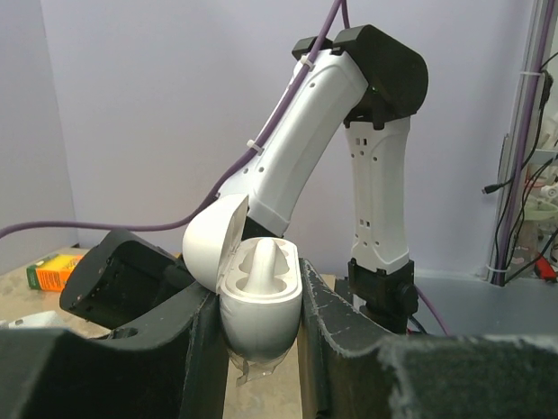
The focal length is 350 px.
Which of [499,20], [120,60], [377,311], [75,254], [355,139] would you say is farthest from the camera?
[75,254]

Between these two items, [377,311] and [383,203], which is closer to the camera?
[383,203]

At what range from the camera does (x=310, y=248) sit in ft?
2.71

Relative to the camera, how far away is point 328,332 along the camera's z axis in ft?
0.25

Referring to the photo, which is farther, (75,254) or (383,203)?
(75,254)

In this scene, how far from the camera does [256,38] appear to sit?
726 mm

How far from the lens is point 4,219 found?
75.0 cm

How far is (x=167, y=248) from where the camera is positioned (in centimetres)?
89.9

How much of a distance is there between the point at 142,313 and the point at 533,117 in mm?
726

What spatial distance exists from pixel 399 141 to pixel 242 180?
0.634 ft

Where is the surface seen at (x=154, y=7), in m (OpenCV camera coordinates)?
(-0.268, -0.433, 0.753)

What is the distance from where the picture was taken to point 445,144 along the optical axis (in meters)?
0.70

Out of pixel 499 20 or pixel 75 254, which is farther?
pixel 75 254

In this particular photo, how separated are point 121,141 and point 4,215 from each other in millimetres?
290

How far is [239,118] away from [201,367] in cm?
73.2

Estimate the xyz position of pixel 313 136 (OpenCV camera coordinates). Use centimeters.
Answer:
(3.2, -6.8, 32.8)

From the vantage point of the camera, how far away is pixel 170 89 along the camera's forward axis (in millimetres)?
795

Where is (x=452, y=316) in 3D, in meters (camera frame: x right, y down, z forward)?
(0.302, 0.187, 0.601)

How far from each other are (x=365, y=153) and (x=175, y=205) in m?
0.59

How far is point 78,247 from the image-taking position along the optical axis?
97.1 centimetres

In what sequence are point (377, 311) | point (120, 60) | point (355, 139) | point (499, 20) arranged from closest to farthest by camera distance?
point (355, 139)
point (377, 311)
point (499, 20)
point (120, 60)

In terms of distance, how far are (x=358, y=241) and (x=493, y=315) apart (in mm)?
340

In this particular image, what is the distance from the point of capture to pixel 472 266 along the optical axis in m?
0.76
